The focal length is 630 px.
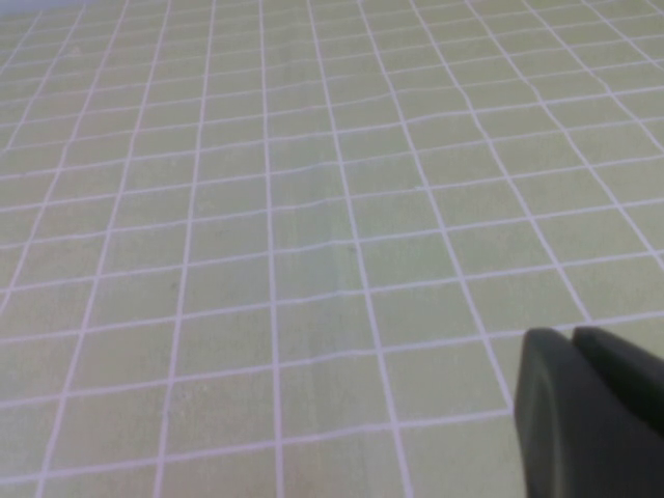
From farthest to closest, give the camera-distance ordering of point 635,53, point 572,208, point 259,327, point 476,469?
point 635,53, point 572,208, point 259,327, point 476,469

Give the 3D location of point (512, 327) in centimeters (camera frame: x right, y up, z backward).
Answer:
(9.6, -3.4, -33.3)

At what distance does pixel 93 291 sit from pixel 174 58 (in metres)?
0.328

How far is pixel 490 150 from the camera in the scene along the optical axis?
45.8 cm

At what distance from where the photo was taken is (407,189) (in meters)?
0.432

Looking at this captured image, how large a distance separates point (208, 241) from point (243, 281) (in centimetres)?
4.8

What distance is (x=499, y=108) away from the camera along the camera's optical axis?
1.642ft

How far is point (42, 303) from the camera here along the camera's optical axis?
0.374 metres

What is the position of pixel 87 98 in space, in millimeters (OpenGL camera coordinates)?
(-218, 148, -572)

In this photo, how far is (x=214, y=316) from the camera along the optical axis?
0.355 metres

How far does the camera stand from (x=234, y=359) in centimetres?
33.1

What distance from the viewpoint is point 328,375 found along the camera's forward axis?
31.9 cm

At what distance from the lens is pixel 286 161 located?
1.540 feet

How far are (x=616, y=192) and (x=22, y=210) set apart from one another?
40.3cm

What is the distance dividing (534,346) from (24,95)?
0.593 m

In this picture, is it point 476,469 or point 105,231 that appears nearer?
point 476,469

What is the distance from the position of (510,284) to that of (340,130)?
8.10 inches

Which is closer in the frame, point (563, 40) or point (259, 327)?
point (259, 327)

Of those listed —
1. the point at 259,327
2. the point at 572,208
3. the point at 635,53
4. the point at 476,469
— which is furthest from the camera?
the point at 635,53

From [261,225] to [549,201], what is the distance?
0.187 metres

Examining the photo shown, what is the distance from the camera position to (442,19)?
64.2 cm

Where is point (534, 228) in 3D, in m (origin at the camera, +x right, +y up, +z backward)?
(0.127, 0.021, -0.391)
